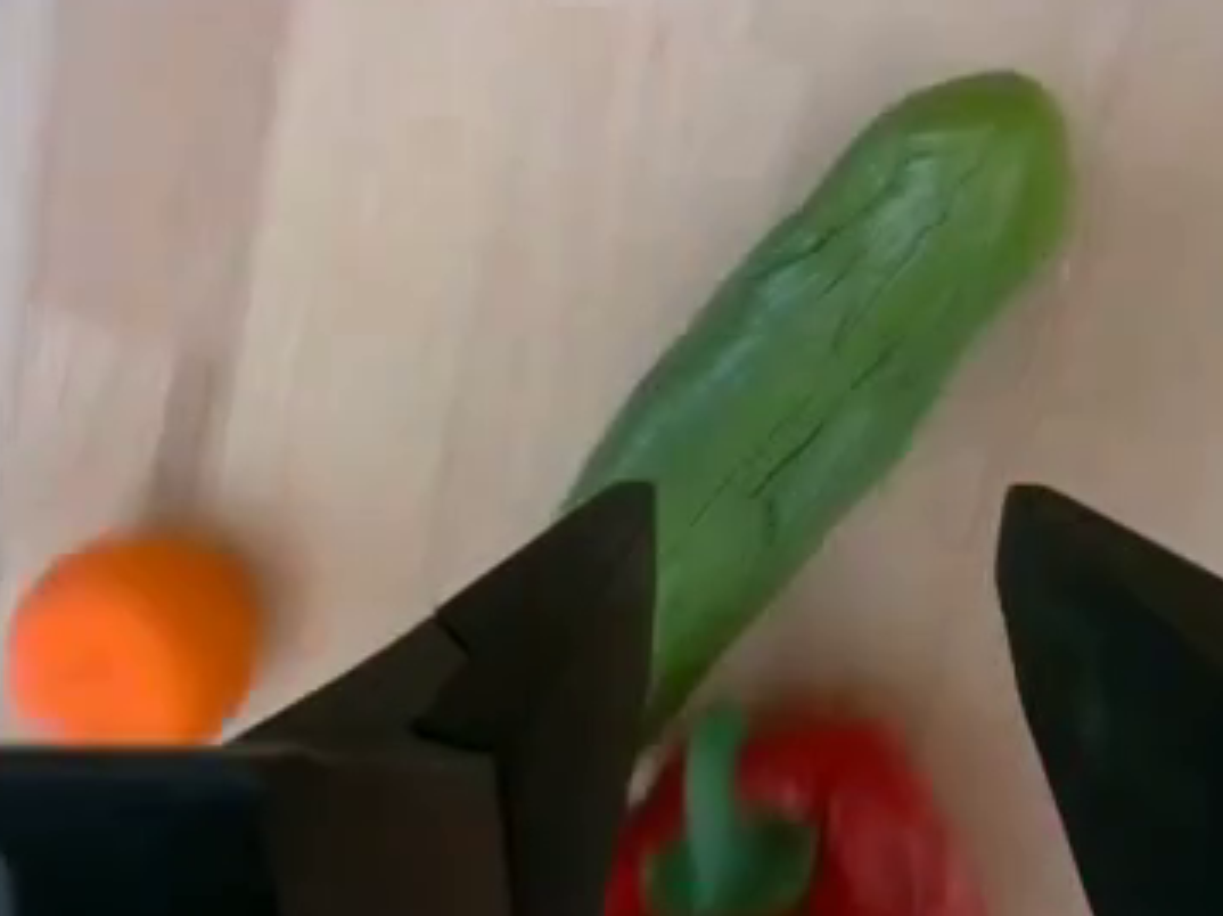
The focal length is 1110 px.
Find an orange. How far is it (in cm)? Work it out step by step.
Position in the image: (134, 630)
Endpoints: (8, 632), (264, 632)
Apparent size = 264 - 8 = 256 px
Physical size: about 4.5 cm
Distance = focal length * physical size / apparent size = 1110 * 4.5 / 256 = 19.5 cm
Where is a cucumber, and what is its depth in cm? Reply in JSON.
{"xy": [838, 367], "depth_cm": 15.1}
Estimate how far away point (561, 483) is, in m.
0.190
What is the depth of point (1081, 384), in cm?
17.7
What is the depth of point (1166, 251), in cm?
17.4
